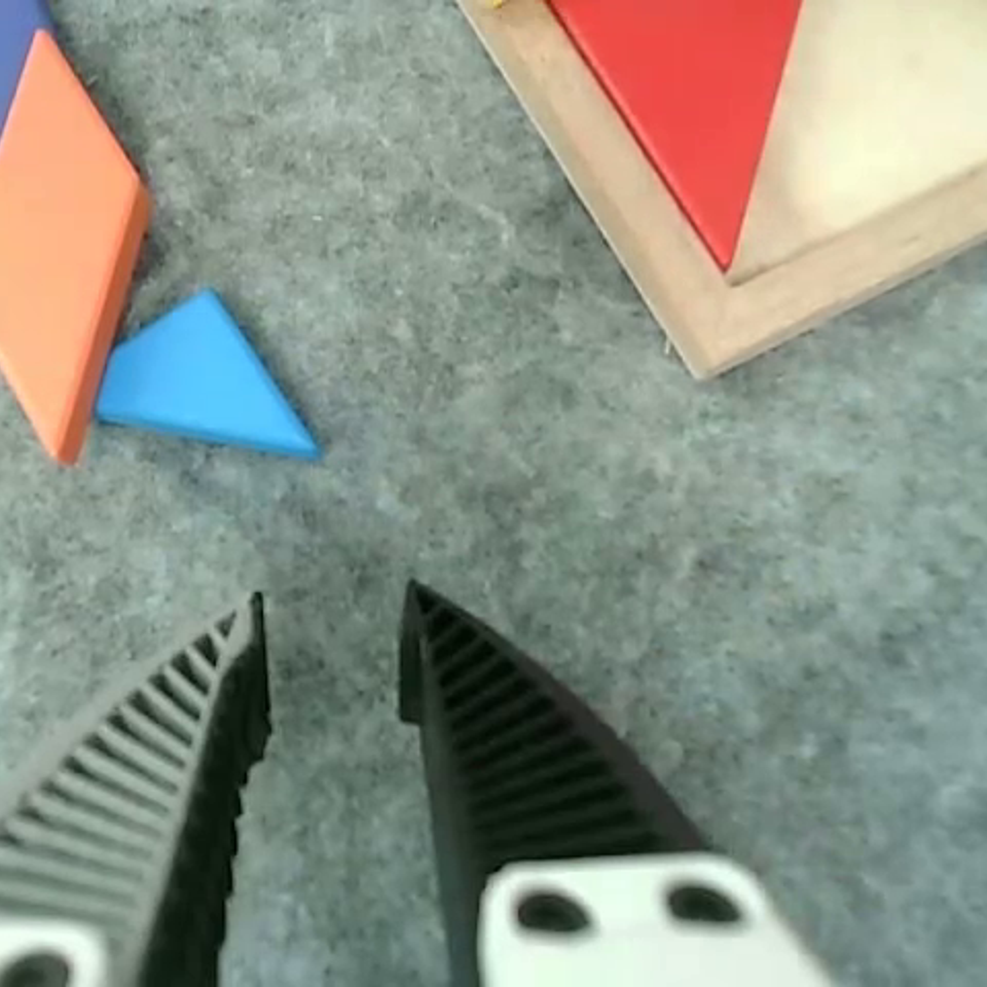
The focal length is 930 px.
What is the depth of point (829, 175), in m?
0.161
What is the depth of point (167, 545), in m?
0.153
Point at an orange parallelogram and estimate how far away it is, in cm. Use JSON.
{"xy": [52, 239], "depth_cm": 14.7}
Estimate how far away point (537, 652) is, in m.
0.147
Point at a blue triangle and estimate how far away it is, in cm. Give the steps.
Pixel: (200, 377)
Opposite edges: (205, 441), (229, 313)
Size in pixels = sqrt((229 - 205)^2 + (441 - 313)^2) = 130 px
True size ≈ 2.1 cm
Distance from the camera = focal length * true size / size in pixels = 930 * 2.1 / 130 = 15.0 cm
